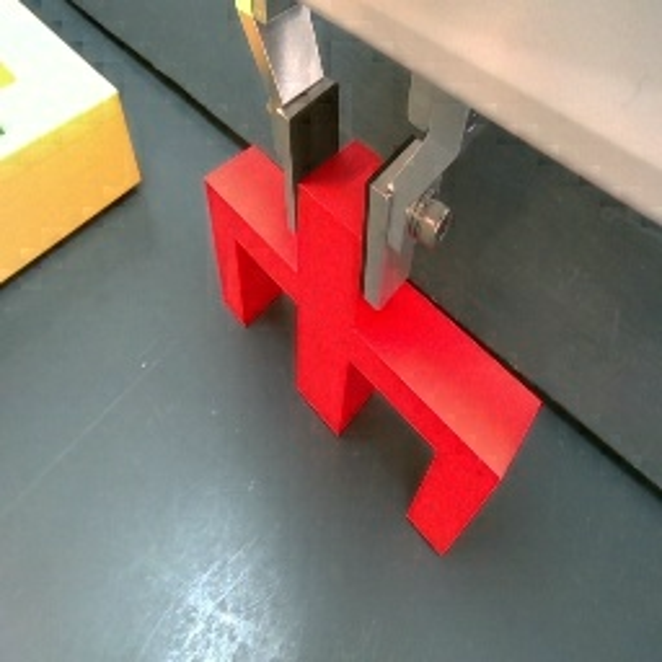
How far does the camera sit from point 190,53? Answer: roughly 31.8 cm
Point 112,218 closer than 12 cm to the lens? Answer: no
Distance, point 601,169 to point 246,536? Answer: roughly 16.8 cm
